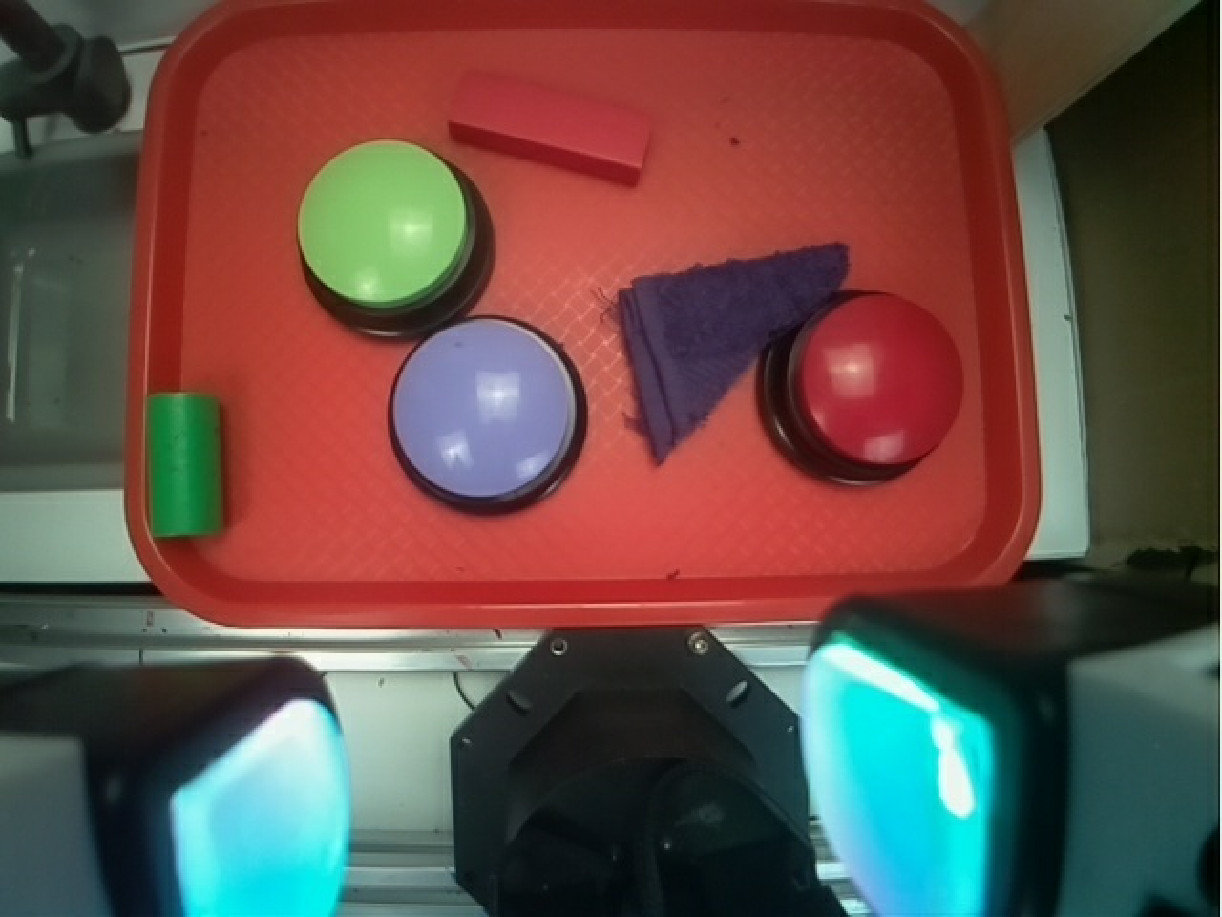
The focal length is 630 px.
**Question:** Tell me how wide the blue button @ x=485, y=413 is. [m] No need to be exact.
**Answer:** Roughly 0.08 meters.

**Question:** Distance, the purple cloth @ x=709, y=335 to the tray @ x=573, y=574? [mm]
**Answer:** Roughly 121 millimeters.

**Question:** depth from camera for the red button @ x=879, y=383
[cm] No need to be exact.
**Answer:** Roughly 25 centimeters.

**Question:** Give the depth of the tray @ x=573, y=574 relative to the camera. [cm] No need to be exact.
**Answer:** Roughly 28 centimeters.

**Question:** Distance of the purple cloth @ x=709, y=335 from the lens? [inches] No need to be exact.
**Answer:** Roughly 11 inches.

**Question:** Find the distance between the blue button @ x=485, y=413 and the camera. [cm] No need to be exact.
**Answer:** Roughly 25 centimeters.

